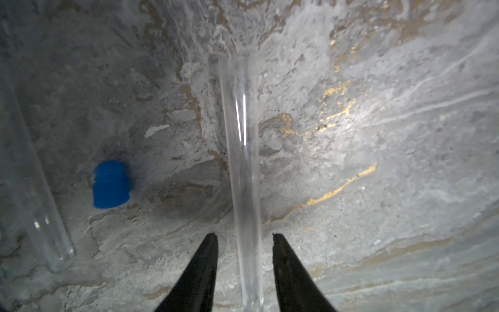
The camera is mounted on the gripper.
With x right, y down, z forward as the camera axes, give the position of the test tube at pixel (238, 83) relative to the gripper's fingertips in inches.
(-0.2, -3.1, -0.6)
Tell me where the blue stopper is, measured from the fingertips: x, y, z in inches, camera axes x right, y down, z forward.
(-2.8, -1.2, -0.1)
